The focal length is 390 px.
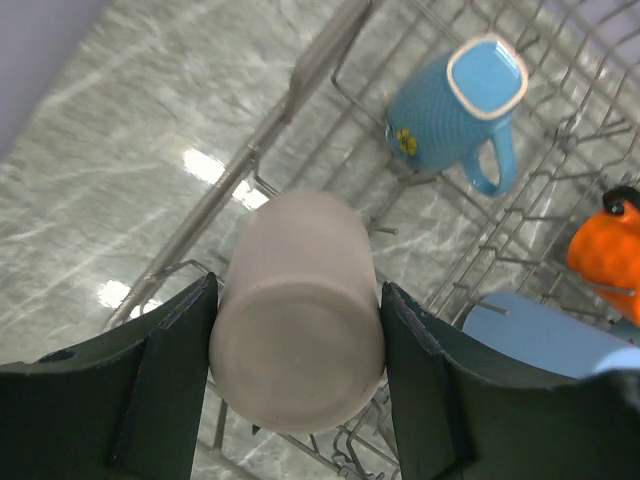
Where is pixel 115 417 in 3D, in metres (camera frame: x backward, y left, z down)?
(-0.072, 0.038, 0.032)

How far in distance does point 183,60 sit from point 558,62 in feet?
1.26

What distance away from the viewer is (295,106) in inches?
8.23

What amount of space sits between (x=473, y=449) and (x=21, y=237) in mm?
390

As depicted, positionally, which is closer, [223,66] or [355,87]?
[223,66]

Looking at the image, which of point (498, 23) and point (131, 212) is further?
point (498, 23)

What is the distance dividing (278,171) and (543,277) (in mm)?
308

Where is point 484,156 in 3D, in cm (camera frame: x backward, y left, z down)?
(-40.5, -17.2, -8.9)

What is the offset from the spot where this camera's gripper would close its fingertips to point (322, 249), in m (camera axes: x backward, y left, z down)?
(-0.007, -0.007, -0.015)

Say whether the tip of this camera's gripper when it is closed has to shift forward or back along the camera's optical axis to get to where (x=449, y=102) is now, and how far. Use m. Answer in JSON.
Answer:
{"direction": "forward", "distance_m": 0.108}

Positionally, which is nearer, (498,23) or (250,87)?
(250,87)

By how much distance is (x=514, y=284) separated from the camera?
42.1 centimetres

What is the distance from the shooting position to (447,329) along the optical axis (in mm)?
97

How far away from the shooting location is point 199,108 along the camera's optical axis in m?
0.35

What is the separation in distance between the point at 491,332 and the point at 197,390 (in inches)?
11.18

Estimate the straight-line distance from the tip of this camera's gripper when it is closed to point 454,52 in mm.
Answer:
197

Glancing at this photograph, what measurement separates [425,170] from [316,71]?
187 millimetres

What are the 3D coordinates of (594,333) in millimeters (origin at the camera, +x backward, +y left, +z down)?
(-265, -189, 62)

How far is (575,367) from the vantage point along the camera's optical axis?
9.89 inches

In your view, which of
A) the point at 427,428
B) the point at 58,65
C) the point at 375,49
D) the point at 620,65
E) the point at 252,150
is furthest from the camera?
the point at 620,65

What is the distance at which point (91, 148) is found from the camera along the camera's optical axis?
1.115 feet

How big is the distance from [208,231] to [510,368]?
0.32 metres

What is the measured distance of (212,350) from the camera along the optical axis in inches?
5.20

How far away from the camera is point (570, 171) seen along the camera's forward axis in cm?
42.4

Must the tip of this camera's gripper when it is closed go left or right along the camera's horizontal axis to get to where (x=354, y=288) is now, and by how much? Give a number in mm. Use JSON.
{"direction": "right", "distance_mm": 18}

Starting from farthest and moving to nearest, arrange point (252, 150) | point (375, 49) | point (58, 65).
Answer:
1. point (375, 49)
2. point (58, 65)
3. point (252, 150)

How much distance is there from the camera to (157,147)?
1.148 ft
